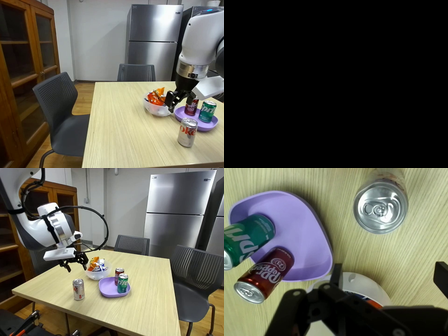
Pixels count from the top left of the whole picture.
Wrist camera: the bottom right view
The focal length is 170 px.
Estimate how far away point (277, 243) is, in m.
0.356
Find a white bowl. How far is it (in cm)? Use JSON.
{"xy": [366, 282], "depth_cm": 29.6}
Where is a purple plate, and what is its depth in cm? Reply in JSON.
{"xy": [299, 226], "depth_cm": 32.3}
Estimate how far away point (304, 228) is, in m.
0.323
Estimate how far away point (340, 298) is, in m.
0.098
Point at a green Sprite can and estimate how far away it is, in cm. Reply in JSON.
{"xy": [245, 238], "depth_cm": 26.8}
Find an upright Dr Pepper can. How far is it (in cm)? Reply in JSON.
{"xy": [267, 273], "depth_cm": 29.8}
